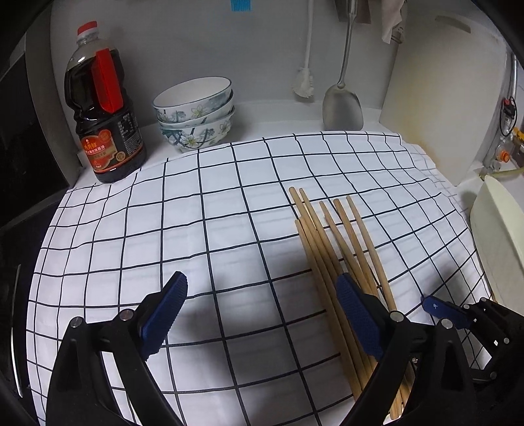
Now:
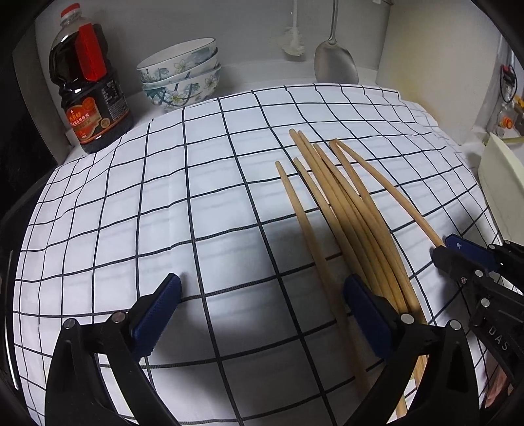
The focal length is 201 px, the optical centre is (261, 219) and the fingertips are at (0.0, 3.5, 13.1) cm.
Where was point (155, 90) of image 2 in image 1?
[171, 131]
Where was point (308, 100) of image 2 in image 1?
[316, 151]
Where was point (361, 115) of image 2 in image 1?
[363, 165]
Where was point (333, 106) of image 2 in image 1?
[339, 157]
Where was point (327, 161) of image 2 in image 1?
[329, 220]
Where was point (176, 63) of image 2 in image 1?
[194, 108]
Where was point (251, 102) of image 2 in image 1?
[263, 152]
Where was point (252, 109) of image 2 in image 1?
[263, 160]
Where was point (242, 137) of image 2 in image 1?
[254, 191]
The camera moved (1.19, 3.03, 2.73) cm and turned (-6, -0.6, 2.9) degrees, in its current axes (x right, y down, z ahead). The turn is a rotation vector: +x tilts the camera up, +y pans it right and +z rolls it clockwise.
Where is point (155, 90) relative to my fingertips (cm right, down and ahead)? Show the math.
In image 1: (171, 131)
Lens distortion: too large to triangulate
Estimated depth ≈ 19.1 cm
Right of the camera ≈ -13.7 cm
Down from the camera ≈ -16.4 cm
Offset = (right, down, depth) - fingertips = (-13.7, -16.4, 19.1) - (0.0, 3.5, 13.1) = (-13.7, -19.9, 6.0) cm
If I closed now, would that point be between the fingertips? no
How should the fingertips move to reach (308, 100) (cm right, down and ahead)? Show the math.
In image 1: (316, 151)
Lens distortion: too large to triangulate
Estimated depth ≈ 23.3 cm
Right of the camera ≈ 6.4 cm
Down from the camera ≈ -16.1 cm
Offset = (right, down, depth) - fingertips = (6.4, -16.1, 23.3) - (0.0, 3.5, 13.1) = (6.4, -19.6, 10.2) cm
If I closed now, would that point be between the fingertips? no
